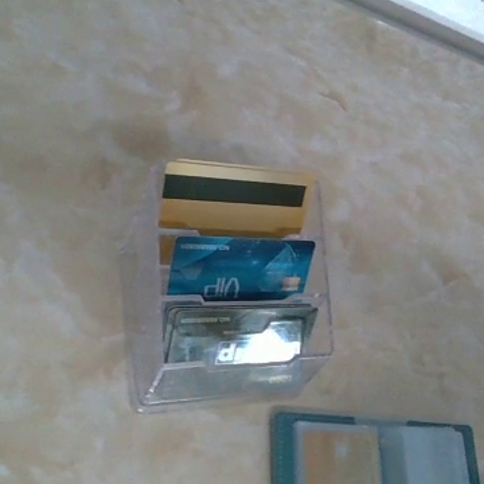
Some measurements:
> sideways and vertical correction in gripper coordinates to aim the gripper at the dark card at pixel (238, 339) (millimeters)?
7 to the right, then 89 down
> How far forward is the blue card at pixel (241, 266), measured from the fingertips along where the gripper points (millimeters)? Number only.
189
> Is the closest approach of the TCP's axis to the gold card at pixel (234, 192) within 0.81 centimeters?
No.
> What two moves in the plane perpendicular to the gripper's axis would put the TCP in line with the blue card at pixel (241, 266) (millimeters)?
8 to the right, then 54 down
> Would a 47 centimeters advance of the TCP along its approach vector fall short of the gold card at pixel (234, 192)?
No.
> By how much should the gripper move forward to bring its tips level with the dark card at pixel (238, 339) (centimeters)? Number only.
17.0
